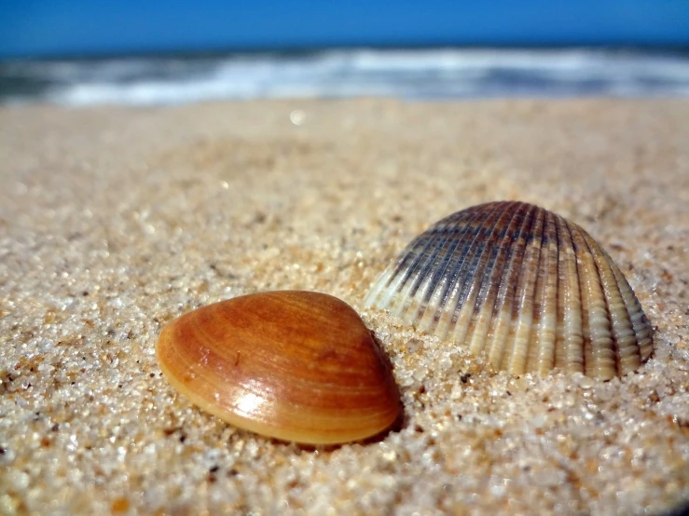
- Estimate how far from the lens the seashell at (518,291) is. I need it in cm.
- 7.7cm
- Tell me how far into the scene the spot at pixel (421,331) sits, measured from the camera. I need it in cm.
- 8.0cm
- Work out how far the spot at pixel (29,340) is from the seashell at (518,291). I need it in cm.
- 6.2cm
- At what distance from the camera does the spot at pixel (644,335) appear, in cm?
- 7.8cm
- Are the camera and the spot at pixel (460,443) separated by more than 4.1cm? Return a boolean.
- true
